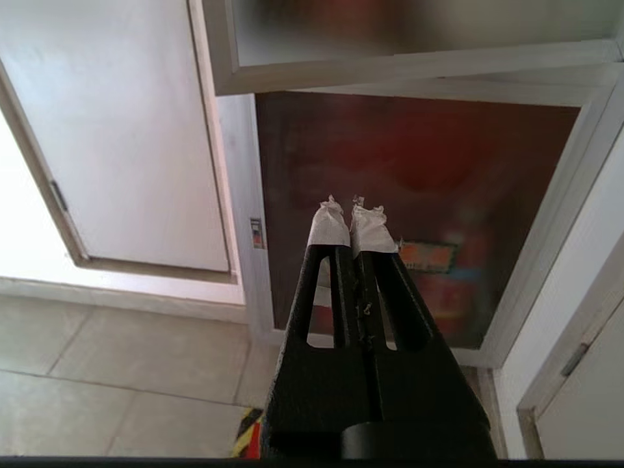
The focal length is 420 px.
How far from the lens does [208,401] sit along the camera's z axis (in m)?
1.26

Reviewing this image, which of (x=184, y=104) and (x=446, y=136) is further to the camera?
(x=184, y=104)

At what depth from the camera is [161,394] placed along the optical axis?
4.194 ft

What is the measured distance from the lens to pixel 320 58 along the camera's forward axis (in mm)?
544

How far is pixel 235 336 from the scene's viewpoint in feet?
4.76

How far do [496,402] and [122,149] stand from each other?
4.079 ft

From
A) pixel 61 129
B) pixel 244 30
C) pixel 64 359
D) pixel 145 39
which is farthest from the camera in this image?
pixel 64 359

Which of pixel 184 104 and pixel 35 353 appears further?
pixel 35 353

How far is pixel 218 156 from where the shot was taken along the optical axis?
1.12 m

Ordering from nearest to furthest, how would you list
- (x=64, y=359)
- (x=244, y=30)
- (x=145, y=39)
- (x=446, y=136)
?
(x=244, y=30)
(x=446, y=136)
(x=145, y=39)
(x=64, y=359)

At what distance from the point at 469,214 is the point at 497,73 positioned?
28.5 centimetres

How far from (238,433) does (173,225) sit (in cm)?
63.8

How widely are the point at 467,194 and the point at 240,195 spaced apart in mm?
469

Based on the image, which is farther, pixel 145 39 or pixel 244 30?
pixel 145 39

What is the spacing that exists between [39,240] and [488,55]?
1422 mm

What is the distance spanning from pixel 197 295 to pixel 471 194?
984 millimetres

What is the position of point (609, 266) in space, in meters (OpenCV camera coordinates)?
(0.499, 0.054, 0.702)

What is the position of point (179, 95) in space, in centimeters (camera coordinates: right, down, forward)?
(-32.1, -33.6, 102.7)

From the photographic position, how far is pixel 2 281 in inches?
60.59

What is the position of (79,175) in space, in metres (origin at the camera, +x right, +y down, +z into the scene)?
(-0.676, -0.170, 1.229)

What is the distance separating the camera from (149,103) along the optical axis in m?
1.05

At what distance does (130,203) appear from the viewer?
1.26m

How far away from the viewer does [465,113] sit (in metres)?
0.73
